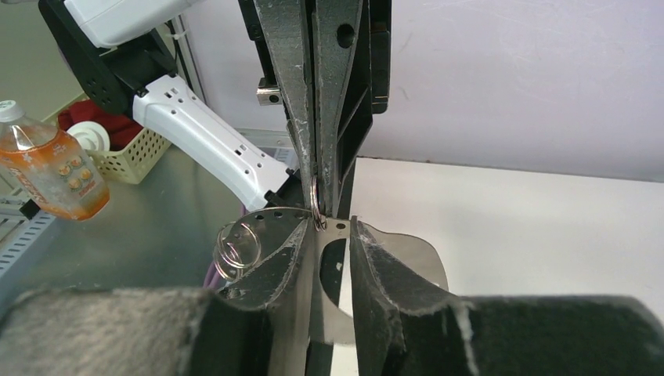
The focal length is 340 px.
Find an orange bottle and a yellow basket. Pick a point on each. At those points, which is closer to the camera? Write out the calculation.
Orange bottle: at (45, 158), depth ≈ 47.6 cm
Yellow basket: at (125, 164), depth ≈ 58.7 cm
Depths: 47.6 < 58.7
Closer: orange bottle
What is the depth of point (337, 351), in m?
0.430
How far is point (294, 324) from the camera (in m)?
0.074
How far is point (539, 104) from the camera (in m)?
0.633
